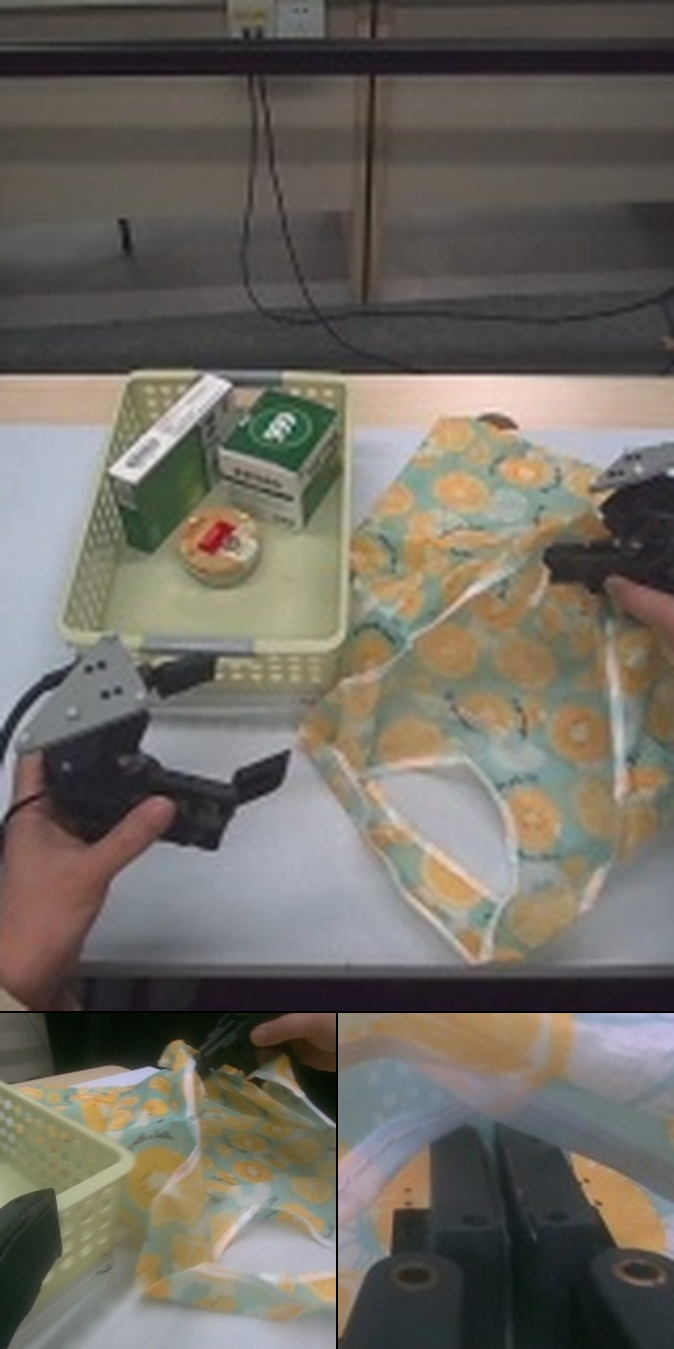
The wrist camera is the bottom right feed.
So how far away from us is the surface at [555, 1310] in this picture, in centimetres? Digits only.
8.1

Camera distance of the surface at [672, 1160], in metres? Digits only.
0.102

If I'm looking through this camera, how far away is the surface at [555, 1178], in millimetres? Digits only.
92

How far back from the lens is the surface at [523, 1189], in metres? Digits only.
0.088

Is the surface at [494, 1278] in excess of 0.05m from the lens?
Yes.

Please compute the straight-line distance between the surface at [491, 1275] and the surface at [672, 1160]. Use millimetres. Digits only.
38

